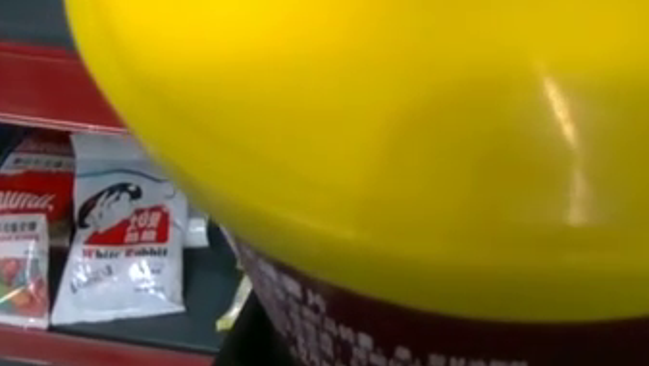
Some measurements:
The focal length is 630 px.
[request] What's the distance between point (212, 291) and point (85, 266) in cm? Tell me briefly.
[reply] roughly 13.4 centimeters
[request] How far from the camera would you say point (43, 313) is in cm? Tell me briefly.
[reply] It's 70.4 centimeters away.
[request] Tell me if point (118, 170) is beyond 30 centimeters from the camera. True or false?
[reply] true
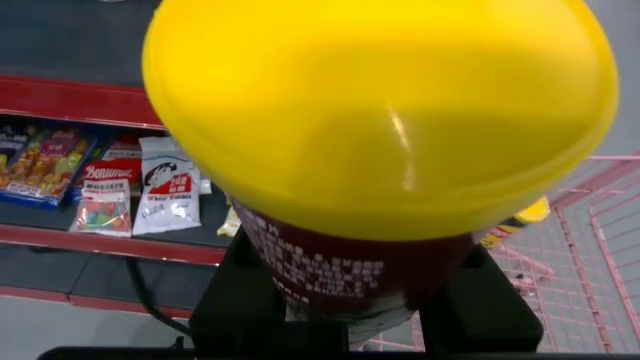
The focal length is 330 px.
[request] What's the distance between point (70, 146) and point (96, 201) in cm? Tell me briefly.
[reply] roughly 17.7 centimeters
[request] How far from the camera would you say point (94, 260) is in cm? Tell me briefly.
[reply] It's 105.2 centimeters away.
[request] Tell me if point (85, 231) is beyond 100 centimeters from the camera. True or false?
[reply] false
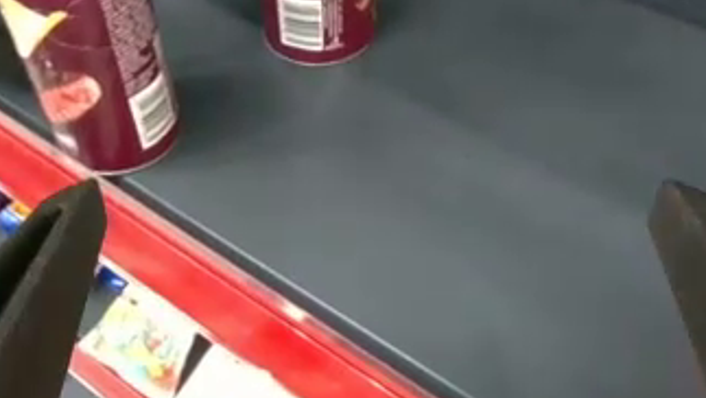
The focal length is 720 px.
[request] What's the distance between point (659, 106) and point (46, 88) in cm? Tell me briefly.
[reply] roughly 31.1 centimeters
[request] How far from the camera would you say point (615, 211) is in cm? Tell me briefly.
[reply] It's 34.9 centimeters away.
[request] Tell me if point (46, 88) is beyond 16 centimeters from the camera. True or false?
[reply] true
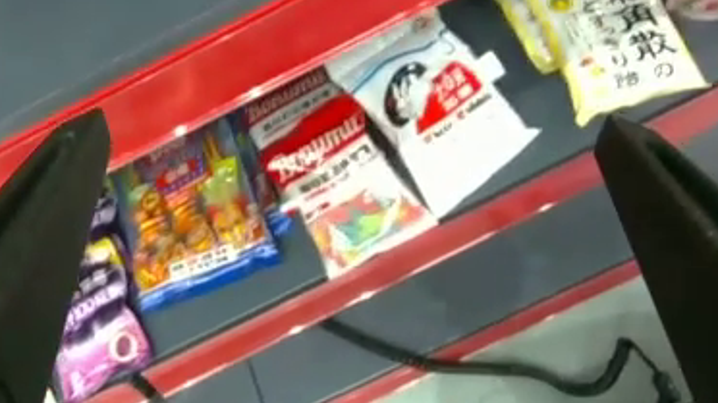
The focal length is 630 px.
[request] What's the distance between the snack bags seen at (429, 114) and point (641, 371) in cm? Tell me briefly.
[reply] roughly 64.7 centimeters
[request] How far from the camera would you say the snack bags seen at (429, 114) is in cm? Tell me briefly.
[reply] It's 66.5 centimeters away.
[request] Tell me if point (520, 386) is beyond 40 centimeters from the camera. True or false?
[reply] true
